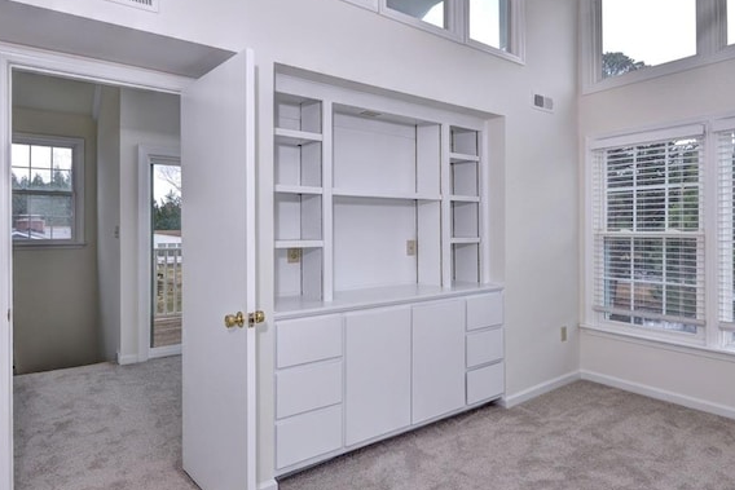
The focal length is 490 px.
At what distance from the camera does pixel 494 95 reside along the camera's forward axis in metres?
3.42

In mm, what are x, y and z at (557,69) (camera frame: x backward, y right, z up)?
(-3925, 1515, 1405)

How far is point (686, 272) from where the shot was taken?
351 cm

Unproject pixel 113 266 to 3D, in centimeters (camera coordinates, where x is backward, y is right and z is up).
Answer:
(-505, -261, -23)

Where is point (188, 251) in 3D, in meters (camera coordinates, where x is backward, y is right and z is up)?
(-2.46, -0.90, -0.03)

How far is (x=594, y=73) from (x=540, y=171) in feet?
3.32

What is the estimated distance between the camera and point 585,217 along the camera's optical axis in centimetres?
408

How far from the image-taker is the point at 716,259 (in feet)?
10.9

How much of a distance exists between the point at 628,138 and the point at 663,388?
6.26 ft

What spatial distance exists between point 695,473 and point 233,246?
8.51 ft

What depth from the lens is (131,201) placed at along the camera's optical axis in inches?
188

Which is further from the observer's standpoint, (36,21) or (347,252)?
(347,252)

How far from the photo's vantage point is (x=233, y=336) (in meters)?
2.06

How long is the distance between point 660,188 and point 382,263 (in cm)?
217

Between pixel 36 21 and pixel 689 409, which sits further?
pixel 689 409

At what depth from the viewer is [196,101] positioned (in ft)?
7.74

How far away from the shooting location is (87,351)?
19.7 feet

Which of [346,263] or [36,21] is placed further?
[346,263]

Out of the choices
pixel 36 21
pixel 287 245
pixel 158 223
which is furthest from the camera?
pixel 158 223

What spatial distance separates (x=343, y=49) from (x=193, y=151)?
959 millimetres

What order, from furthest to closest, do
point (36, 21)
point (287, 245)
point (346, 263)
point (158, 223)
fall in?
1. point (158, 223)
2. point (346, 263)
3. point (287, 245)
4. point (36, 21)

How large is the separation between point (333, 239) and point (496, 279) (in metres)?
1.31

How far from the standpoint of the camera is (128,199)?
4.76 m
